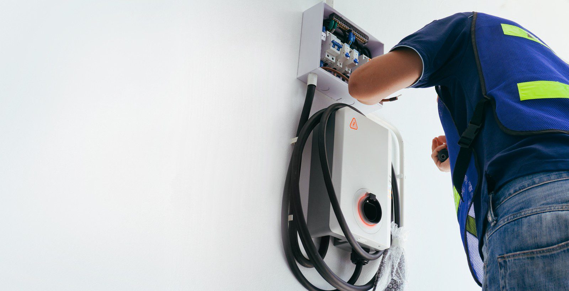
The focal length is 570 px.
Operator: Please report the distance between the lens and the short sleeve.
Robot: 4.7 ft
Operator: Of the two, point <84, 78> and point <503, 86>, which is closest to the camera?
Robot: point <503, 86>
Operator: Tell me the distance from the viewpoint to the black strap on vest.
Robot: 4.5 ft
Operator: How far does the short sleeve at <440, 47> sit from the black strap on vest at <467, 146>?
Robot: 0.9 ft
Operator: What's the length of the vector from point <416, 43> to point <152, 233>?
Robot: 2.9 ft
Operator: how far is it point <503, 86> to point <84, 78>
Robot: 3.6 ft
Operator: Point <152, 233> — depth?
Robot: 5.2 ft
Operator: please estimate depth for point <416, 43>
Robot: 4.7 ft
